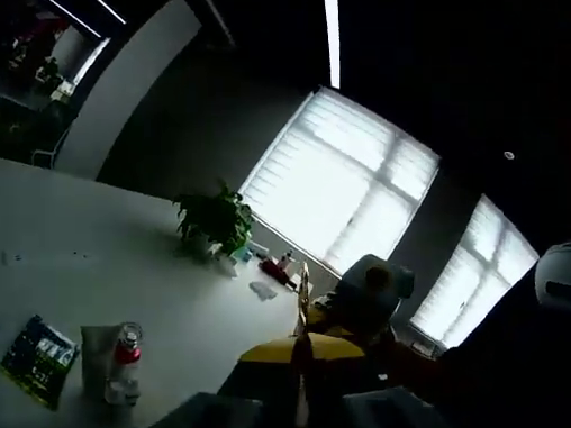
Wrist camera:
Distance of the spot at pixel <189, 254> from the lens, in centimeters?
101.0
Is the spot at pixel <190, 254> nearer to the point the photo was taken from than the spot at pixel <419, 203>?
Yes.
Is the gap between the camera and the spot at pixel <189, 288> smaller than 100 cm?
Yes.
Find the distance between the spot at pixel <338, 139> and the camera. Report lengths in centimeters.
259.0
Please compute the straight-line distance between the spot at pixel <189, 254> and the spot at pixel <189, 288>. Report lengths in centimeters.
28.4
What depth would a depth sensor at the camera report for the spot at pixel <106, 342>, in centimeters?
19.5
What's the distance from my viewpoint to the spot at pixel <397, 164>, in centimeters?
243.2
